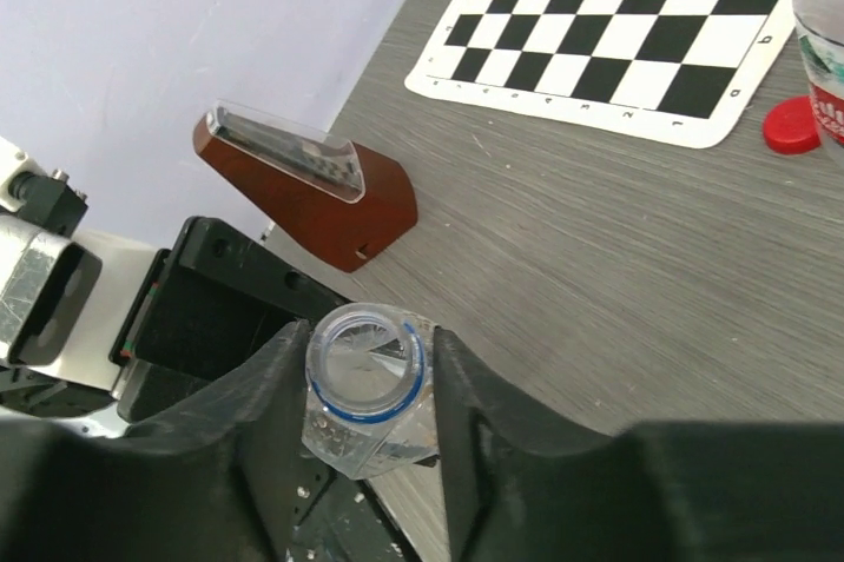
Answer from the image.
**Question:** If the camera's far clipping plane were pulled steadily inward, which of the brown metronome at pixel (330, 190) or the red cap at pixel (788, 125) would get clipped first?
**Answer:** The brown metronome.

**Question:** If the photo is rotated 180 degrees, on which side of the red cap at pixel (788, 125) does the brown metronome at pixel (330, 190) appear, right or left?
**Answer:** Right.

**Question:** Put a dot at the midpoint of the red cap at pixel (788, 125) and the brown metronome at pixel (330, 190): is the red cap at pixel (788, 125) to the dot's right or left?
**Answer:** Right.

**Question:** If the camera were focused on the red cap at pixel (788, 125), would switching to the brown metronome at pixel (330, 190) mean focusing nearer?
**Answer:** No.

